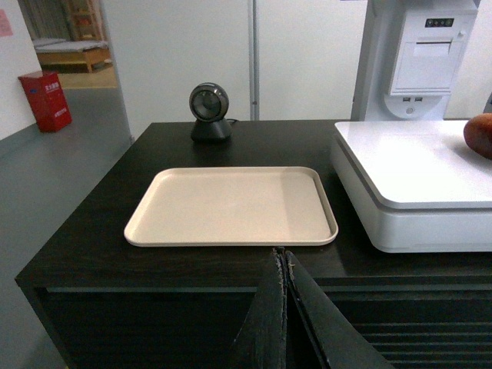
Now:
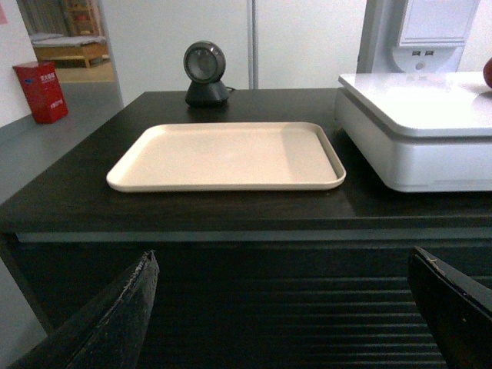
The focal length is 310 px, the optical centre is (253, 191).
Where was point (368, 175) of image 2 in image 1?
[359, 229]
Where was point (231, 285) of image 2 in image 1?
[236, 331]
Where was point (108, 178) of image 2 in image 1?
[125, 233]
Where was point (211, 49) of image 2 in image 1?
[215, 91]
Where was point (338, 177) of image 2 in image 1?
[331, 233]
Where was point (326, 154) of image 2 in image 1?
[321, 203]
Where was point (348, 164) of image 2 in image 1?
[341, 215]
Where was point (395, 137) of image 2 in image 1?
[380, 206]
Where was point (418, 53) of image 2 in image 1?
[408, 99]
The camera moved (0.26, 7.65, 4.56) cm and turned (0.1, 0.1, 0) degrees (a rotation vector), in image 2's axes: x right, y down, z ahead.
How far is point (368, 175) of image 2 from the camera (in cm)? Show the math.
Same point in image 1: (359, 229)
Lens distortion: small
Corrected for the turn = (359, 229) rotated by (-0.1, -0.1, 0) degrees = (358, 230)
Parallax in y = 230 - 175 = 55 px
Pixels from centre = 230 - 191 = 39 px
Depth = (focal length * move down - pixels from centre * move ahead) / parallax = (310 * 7.65 - 39 * 4.56) / 55 = (2371.5 - 177.84) / 55 = 2193.66 / 55 = 39.9 cm
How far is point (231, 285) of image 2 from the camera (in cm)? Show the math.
Same point in image 1: (236, 331)
Lens distortion: small
Corrected for the turn = (236, 331) rotated by (-0.1, -0.1, 0) degrees = (235, 332)
Parallax in y = 332 - 285 = 47 px
Pixels from centre = 332 - 191 = 141 px
Depth = (focal length * move down - pixels from centre * move ahead) / parallax = (310 * 7.65 - 141 * 4.56) / 47 = (2371.5 - 642.96) / 47 = 1728.54 / 47 = 36.8 cm
